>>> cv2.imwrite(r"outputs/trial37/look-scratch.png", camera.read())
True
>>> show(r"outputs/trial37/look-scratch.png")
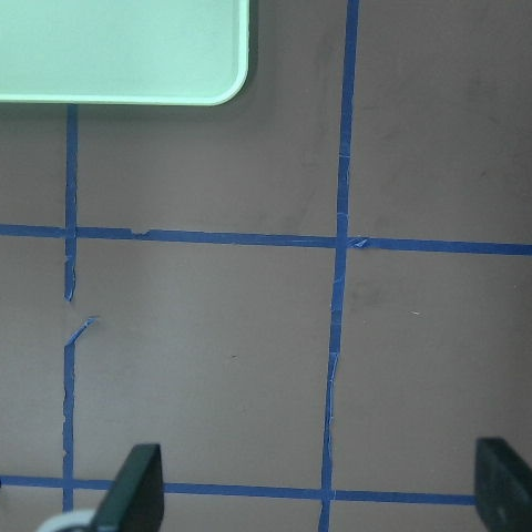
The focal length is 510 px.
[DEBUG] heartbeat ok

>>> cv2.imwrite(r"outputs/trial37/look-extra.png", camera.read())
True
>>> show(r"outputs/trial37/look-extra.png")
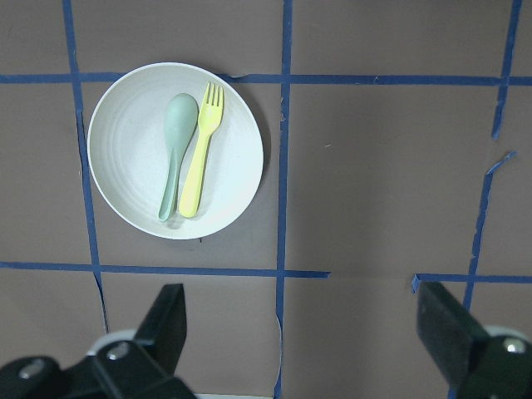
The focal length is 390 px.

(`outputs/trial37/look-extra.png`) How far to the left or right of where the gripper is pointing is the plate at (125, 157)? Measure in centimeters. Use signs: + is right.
-19.5

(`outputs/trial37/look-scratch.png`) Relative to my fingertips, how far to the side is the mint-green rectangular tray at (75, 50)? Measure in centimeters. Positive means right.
-19.0

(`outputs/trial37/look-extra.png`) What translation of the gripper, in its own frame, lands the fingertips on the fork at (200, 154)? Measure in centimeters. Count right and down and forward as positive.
-10.3, -2.8, +30.2

